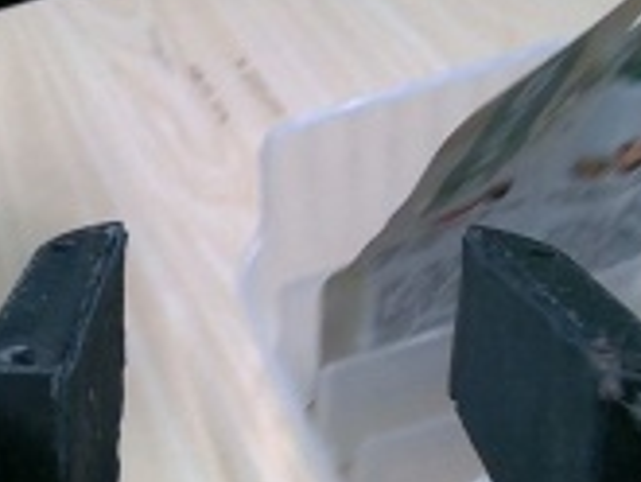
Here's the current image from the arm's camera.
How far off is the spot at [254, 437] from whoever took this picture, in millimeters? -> Around 289 mm.
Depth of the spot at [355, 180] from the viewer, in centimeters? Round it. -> Around 28 cm.
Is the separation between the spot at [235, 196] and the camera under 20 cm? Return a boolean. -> False
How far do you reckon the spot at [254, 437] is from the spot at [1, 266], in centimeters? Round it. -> Around 13 cm.
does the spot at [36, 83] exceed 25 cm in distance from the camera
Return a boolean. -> True
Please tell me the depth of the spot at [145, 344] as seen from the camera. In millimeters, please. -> Around 314 mm.
